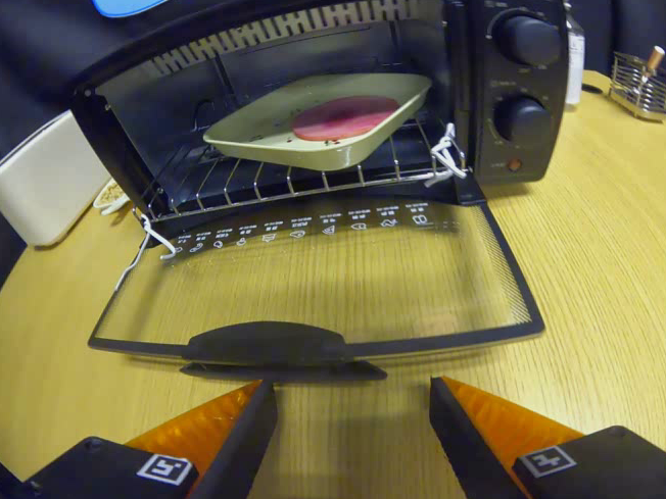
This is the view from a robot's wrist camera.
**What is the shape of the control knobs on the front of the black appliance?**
Round

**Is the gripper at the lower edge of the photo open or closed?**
The gripper is open.

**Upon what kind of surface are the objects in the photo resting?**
They are resting on a light wood-grain tabletop.

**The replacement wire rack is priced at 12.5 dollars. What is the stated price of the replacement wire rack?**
The stated price of the replacement wire rack is 12.5 dollars.

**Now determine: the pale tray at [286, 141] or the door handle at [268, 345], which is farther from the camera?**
The pale tray is deeper.

